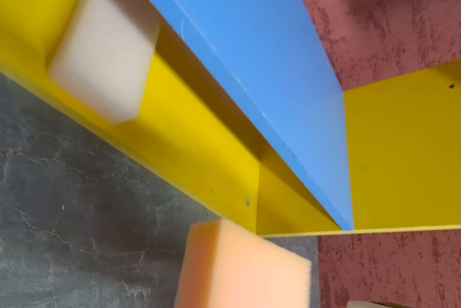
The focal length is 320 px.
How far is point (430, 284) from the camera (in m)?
0.631
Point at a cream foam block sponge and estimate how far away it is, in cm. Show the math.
Pixel: (104, 55)
Edge pixels: (68, 24), (151, 60)
Size in the image = sqrt((151 - 68)^2 + (60 - 24)^2) = 90 px
Physical size ≈ 7.3 cm
Depth = focal length * physical size / size in the image = 320 * 7.3 / 90 = 26.0 cm
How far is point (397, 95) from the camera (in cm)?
42.9
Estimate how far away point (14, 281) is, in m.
0.208
